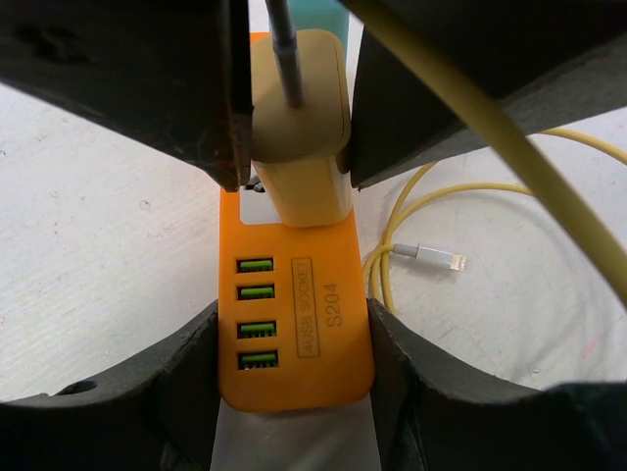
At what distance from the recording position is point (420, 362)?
83 millimetres

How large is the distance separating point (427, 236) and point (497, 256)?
3.1 centimetres

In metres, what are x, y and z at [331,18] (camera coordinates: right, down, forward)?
(0.004, -0.070, 0.120)

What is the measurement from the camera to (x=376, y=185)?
7.00 inches

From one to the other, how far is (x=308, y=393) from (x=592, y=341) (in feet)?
0.399

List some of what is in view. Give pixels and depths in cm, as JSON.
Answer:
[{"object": "orange socket strip", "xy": [294, 324], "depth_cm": 11.9}, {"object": "white table", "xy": [98, 245], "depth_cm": 16.1}]

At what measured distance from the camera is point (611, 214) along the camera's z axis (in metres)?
0.177

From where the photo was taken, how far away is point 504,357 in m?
0.150

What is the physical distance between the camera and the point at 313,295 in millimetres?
123

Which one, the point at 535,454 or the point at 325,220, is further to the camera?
the point at 325,220

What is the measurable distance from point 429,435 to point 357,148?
0.208ft

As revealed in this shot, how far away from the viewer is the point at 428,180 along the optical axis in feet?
0.591

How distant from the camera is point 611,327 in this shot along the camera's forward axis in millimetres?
156

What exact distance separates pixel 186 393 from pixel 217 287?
0.070 metres

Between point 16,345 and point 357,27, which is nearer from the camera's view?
point 16,345

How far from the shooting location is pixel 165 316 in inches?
5.95

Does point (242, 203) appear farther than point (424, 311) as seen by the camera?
No

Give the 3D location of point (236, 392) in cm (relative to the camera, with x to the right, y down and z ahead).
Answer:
(-2.5, 4.6, 11.2)
